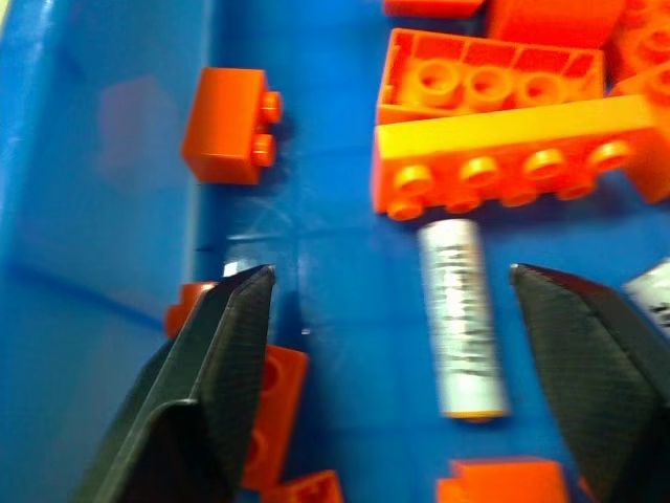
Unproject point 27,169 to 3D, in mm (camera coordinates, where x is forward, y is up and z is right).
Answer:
(65, 13, -49)

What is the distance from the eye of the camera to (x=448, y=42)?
122 mm

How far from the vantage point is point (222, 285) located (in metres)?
0.080

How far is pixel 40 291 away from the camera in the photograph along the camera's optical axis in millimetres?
65

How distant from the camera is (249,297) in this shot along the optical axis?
0.079 meters

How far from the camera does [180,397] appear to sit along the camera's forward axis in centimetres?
5.6

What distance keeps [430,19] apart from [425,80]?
1.35 inches

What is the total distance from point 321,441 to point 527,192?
0.273ft

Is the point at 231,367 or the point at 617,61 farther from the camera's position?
the point at 617,61

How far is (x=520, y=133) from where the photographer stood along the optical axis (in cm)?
9.6

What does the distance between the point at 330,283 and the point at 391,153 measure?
0.039 metres

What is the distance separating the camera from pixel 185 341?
0.216ft

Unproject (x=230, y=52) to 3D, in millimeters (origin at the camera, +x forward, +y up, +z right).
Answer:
(143, 69, -35)

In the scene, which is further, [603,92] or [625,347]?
[603,92]

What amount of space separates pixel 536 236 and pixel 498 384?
0.143 feet

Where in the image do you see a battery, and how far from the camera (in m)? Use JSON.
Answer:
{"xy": [461, 320], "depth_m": 0.100}

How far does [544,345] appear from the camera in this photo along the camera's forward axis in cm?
8.5
